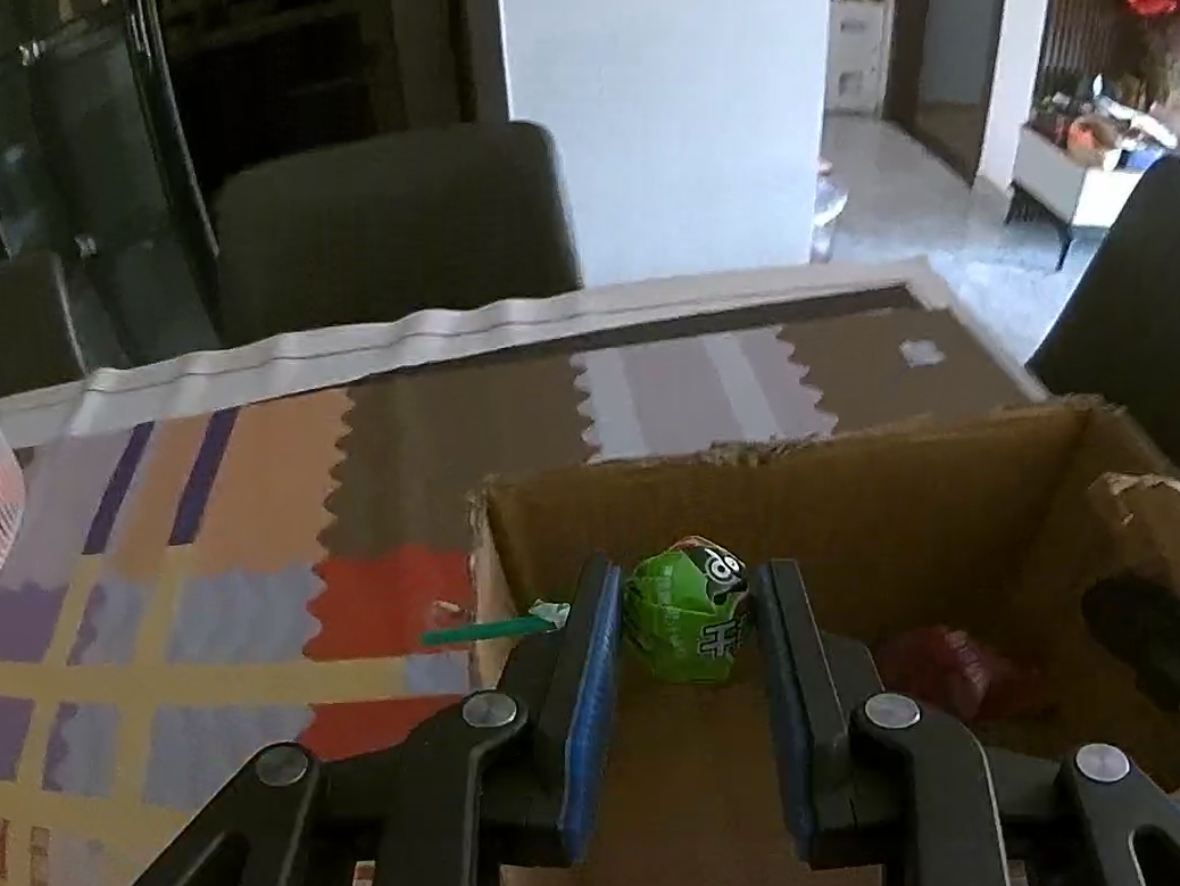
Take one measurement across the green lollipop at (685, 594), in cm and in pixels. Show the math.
True size ≈ 2.5 cm
Edges: (685, 538), (685, 684)
Size in pixels = 684 − 538 = 146 px
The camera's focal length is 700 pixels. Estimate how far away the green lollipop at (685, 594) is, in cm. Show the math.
Depth = focal length × true size ÷ size in pixels = 700 × 2.5 ÷ 146 = 12.0 cm
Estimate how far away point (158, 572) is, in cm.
33.9
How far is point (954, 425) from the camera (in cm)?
22.8
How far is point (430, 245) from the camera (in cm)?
62.2
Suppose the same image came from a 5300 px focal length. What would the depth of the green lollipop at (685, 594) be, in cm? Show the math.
Depth = focal length × true size ÷ size in pixels = 5300 × 2.5 ÷ 146 = 90.8 cm
